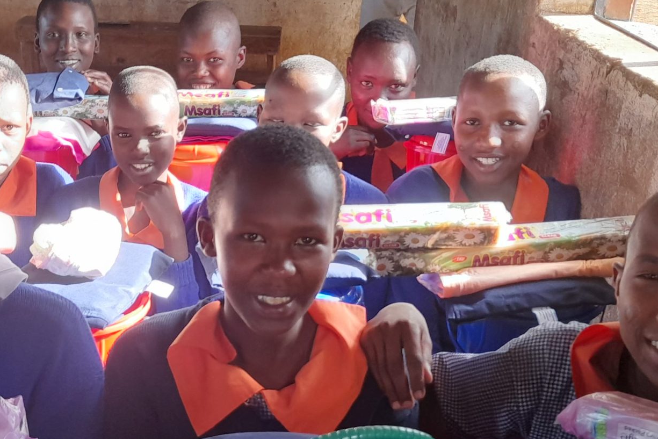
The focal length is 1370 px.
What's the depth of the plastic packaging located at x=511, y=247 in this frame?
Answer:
Around 165.2 cm
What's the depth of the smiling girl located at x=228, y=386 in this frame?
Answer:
Around 127.3 cm
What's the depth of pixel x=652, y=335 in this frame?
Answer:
Around 121.5 cm
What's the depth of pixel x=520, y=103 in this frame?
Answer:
Around 212.6 cm
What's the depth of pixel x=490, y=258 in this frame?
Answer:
Around 164.5 cm
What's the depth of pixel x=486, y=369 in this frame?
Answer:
Around 132.7 cm
